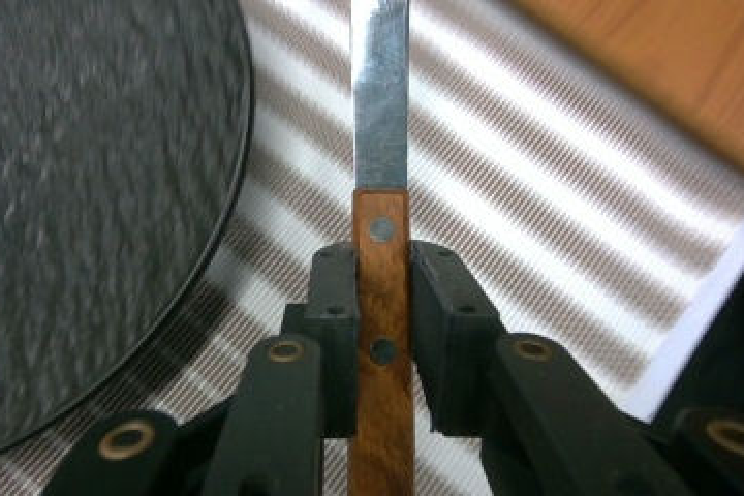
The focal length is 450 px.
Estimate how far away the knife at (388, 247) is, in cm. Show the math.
Physical size ≈ 1.1 cm
Edge pixels: (354, 247), (408, 247)
Size in the image = 408 - 354 = 54 px
Depth = focal length × physical size / size in the image = 450 × 1.1 / 54 = 9.2 cm
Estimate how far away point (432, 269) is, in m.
0.089
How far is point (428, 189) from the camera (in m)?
0.156
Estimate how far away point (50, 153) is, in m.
0.148
